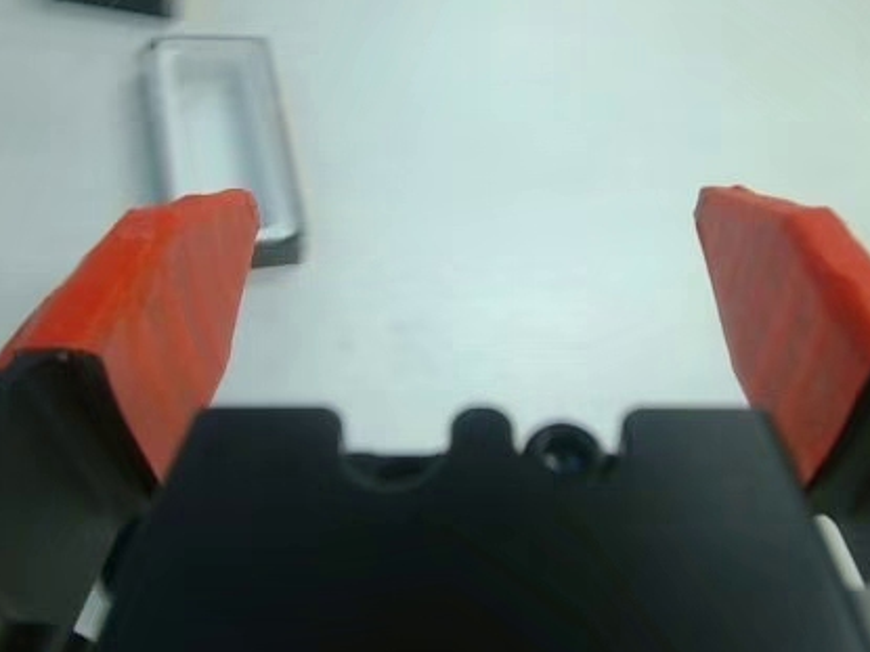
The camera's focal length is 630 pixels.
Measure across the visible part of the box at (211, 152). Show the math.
True size ≈ 5.1 cm
Opposite edges: (154, 163), (288, 139)
Apparent size = √((288 − 154)² + (163 − 139)²) = 136 px
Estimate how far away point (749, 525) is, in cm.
5.2
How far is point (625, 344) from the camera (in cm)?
29.2
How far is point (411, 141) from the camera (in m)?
0.307
